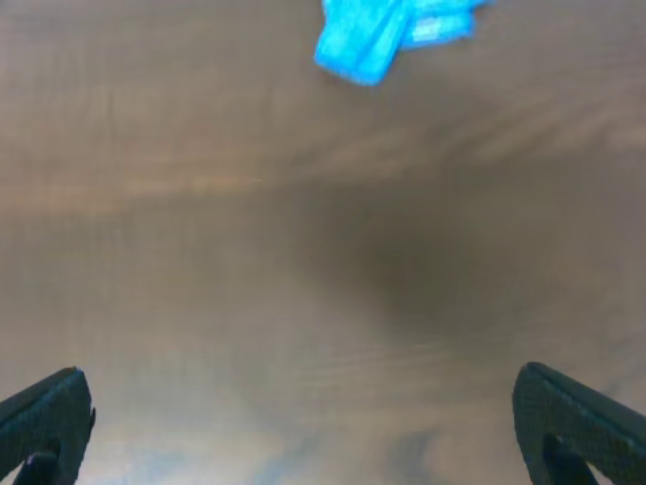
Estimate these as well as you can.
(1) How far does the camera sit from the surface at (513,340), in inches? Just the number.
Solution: 11.7
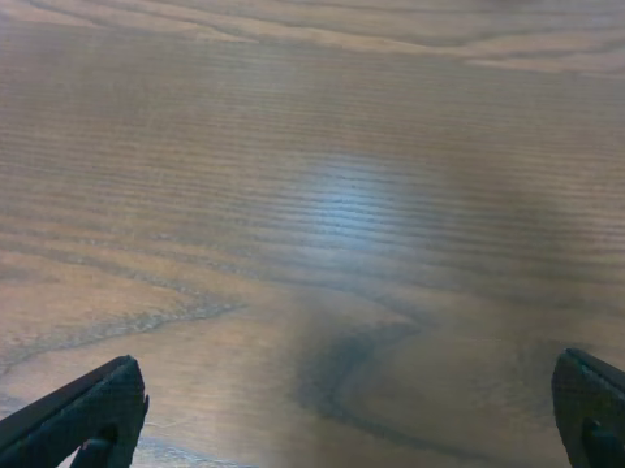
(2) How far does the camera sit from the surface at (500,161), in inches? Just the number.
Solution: 9.1
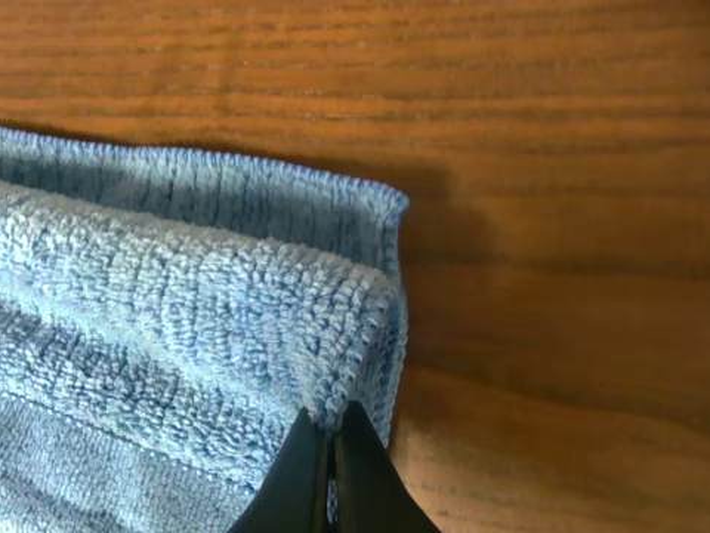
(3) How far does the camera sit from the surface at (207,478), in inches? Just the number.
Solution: 4.8
